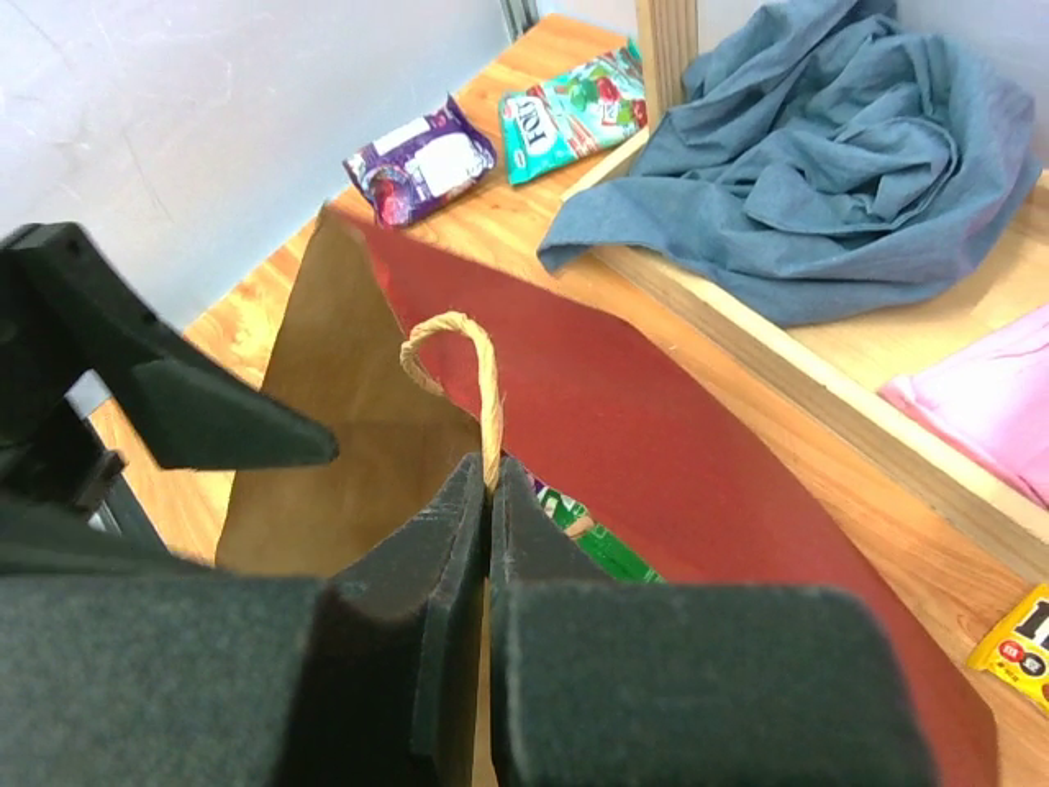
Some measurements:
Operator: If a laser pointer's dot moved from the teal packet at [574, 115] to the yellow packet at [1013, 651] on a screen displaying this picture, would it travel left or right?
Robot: Right
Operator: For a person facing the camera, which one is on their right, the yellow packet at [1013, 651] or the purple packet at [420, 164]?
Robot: The purple packet
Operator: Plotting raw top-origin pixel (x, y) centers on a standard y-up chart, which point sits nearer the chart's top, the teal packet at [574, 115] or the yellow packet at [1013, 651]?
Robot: The yellow packet
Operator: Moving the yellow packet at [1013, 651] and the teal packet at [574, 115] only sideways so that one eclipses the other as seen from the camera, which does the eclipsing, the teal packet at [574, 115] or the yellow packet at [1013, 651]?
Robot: The yellow packet
